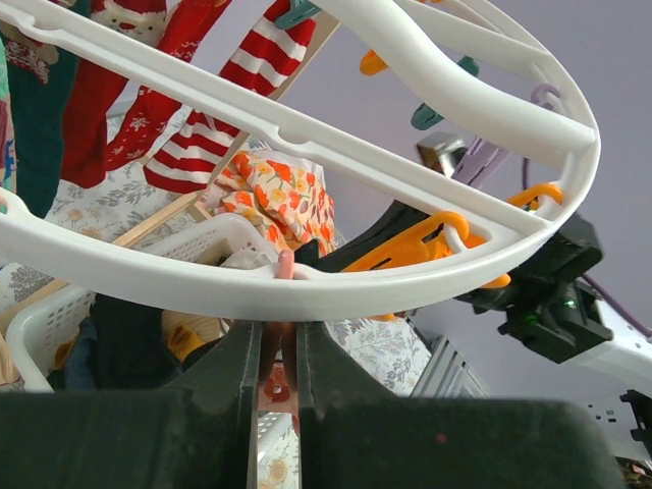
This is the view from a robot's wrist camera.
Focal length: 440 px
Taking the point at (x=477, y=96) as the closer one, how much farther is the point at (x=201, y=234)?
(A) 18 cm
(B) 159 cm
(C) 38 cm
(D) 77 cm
C
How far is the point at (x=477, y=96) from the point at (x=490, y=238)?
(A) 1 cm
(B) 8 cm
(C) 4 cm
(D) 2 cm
B
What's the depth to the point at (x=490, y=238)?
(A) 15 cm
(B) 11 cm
A
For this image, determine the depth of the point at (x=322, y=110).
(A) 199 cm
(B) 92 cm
B
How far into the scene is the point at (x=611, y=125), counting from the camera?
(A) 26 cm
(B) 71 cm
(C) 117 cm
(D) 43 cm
B
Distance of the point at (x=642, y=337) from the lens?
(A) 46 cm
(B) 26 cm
A
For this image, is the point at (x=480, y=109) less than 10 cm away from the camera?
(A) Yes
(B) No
B
